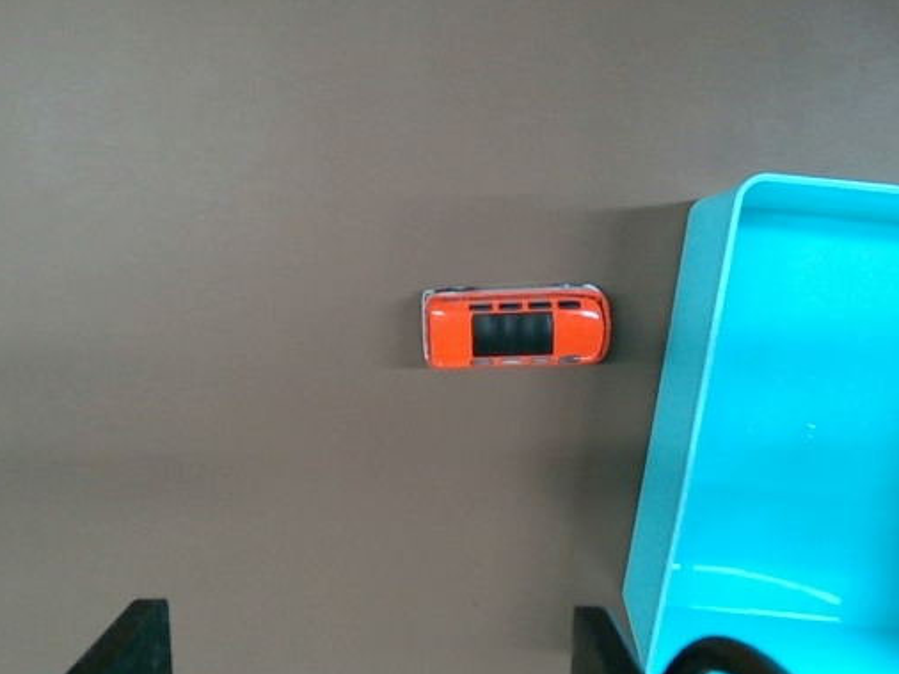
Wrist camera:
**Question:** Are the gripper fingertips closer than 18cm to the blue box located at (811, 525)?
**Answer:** Nope

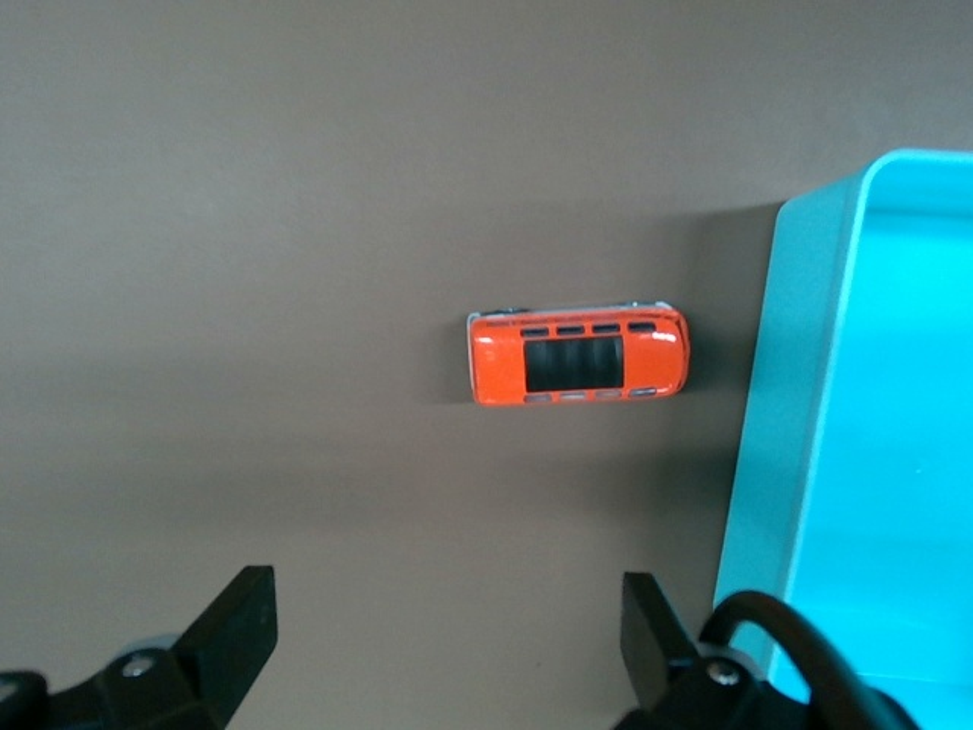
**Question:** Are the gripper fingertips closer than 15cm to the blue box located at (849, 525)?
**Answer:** Nope

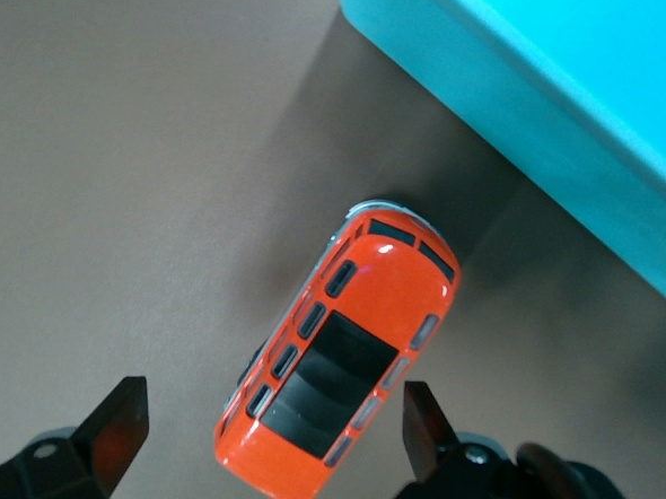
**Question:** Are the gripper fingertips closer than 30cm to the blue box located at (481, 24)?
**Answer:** Yep

